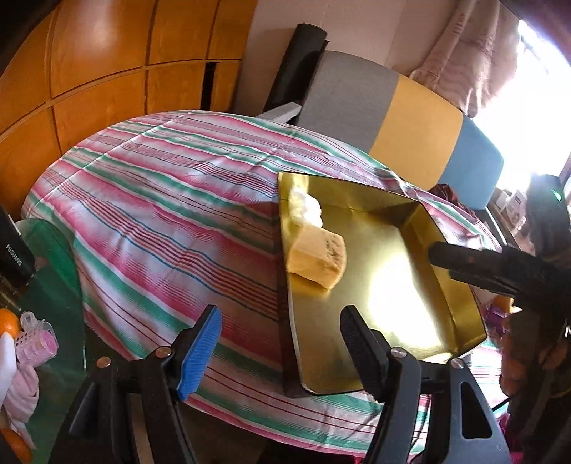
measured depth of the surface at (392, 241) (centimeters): 32.9
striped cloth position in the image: (171, 200)
